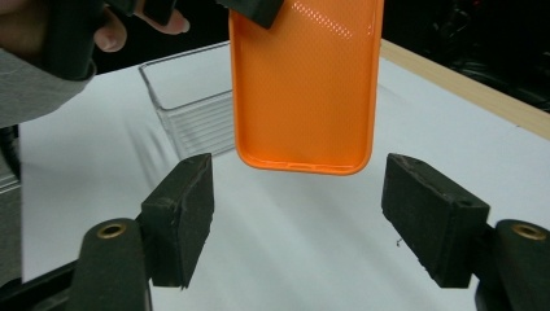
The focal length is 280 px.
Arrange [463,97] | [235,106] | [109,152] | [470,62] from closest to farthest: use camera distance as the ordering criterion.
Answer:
[235,106], [109,152], [463,97], [470,62]

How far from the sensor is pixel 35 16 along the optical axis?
16.4 cm

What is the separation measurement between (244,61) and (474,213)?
0.409 feet

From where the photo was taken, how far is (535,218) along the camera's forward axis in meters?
0.24

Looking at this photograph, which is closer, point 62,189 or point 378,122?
point 62,189

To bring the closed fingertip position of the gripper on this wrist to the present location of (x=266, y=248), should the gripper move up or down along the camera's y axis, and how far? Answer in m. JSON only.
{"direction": "down", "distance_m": 0.069}

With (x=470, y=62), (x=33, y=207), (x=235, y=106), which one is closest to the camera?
(x=235, y=106)

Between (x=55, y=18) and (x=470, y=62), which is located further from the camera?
(x=470, y=62)

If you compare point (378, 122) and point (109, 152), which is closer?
point (109, 152)

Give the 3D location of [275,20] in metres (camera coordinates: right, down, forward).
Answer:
(0.001, -0.069, 0.144)

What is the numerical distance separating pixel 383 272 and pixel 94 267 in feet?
0.69

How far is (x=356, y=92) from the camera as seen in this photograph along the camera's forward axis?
0.14 m

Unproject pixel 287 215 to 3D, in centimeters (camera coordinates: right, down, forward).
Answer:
(1.1, 5.3, 24.8)

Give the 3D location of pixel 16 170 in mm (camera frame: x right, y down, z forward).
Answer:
(-280, 17, 303)

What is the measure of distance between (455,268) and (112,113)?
38.6cm

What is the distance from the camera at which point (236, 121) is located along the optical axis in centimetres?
15.6

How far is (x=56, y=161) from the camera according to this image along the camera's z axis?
0.30 meters

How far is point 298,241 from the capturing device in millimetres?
231

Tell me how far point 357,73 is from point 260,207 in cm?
15.6

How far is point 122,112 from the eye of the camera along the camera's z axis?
1.163 ft

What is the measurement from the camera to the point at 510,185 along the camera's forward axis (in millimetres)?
269

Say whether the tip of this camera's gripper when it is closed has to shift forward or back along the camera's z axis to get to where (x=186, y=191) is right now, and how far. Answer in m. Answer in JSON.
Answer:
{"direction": "back", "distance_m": 0.038}

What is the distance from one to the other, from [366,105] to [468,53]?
2050mm

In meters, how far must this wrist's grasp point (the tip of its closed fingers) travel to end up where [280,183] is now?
0.16

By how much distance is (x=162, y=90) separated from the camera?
390 millimetres

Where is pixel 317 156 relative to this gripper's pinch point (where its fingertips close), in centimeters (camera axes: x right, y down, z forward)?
(1.4, -0.6, 4.2)

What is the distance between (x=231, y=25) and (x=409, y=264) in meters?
0.21
